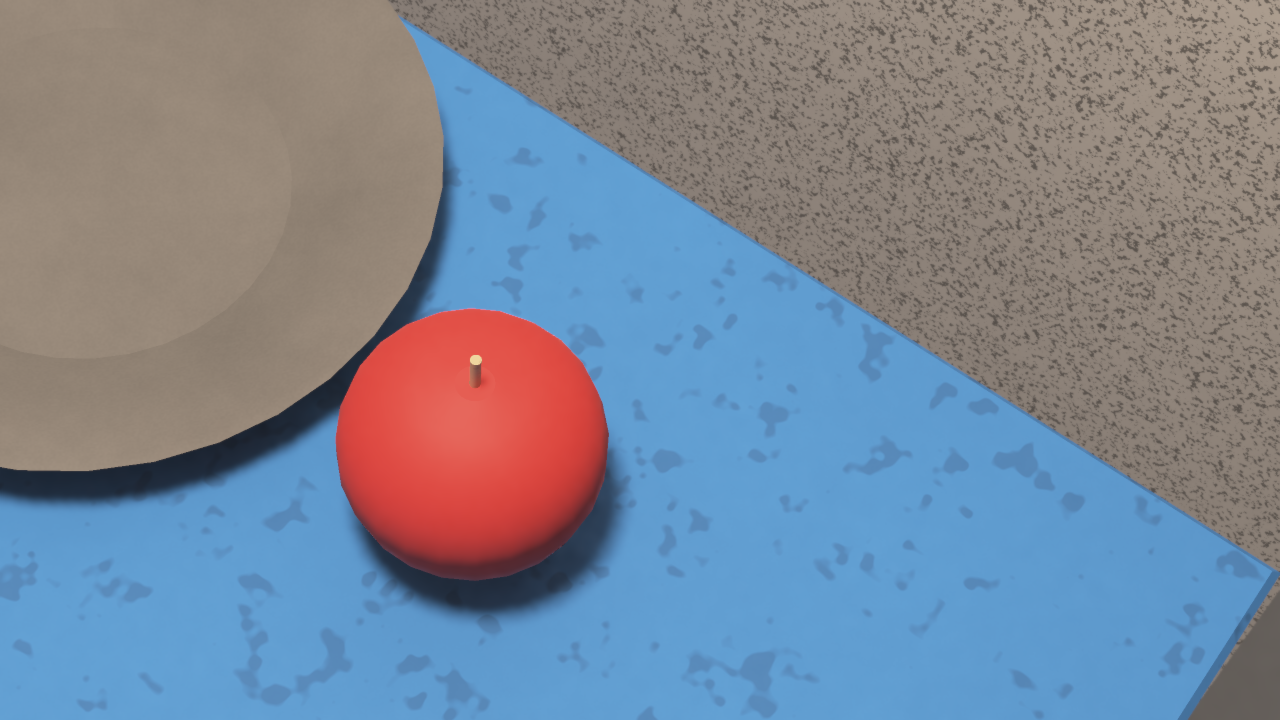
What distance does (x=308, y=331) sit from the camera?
589mm

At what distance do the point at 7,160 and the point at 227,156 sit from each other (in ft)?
0.175

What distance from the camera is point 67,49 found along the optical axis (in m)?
0.636

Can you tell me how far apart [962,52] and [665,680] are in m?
0.313

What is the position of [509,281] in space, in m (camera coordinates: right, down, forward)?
(-0.032, -0.019, 0.617)

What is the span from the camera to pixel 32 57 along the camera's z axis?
2.080 feet

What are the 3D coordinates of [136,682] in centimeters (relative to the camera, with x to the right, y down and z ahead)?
(-11.2, 7.1, 55.9)

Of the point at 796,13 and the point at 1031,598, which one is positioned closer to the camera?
the point at 1031,598

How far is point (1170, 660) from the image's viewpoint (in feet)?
1.904

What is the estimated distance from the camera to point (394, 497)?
53.9 centimetres

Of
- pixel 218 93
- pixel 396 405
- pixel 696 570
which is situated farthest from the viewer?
pixel 218 93

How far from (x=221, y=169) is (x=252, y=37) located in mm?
38

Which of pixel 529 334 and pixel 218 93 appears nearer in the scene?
pixel 529 334

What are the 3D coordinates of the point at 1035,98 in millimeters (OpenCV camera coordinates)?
(126, -84, 805)

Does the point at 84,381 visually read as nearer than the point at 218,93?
Yes

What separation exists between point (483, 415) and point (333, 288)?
0.257ft

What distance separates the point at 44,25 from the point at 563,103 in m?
0.366

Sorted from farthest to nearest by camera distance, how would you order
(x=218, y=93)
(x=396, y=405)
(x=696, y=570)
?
(x=218, y=93) > (x=696, y=570) > (x=396, y=405)

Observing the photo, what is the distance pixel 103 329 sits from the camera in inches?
23.51

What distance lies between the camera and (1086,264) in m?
0.853

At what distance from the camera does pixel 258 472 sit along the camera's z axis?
1.923 ft

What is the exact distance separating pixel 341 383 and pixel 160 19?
4.45 inches

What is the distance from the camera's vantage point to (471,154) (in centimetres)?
63.4
